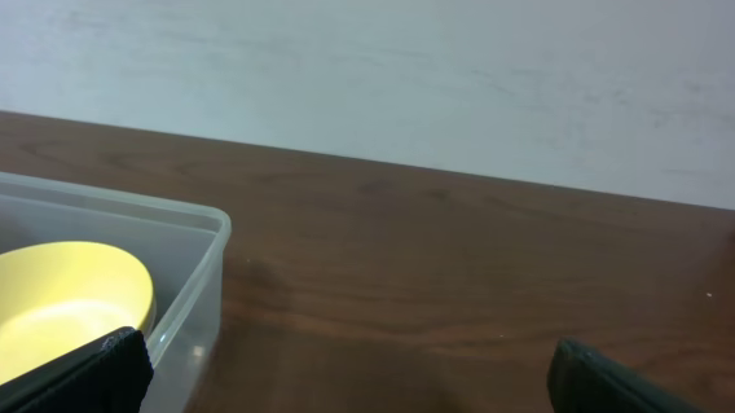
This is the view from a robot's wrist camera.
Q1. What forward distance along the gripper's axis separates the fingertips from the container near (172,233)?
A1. Something like 174 mm.

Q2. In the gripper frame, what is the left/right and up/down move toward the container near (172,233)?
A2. It's 113 mm to the left and 55 mm down.

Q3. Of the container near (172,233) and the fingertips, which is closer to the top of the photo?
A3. The container near (172,233) is nearer the top of the photo than the fingertips.

